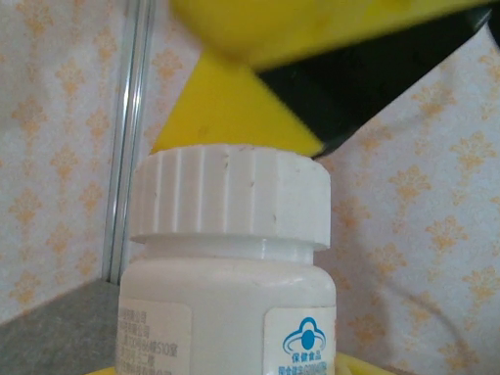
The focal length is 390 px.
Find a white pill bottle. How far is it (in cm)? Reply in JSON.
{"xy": [223, 334], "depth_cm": 6.3}
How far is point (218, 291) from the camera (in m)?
0.06
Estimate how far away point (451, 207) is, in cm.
57.0
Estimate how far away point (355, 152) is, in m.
0.60
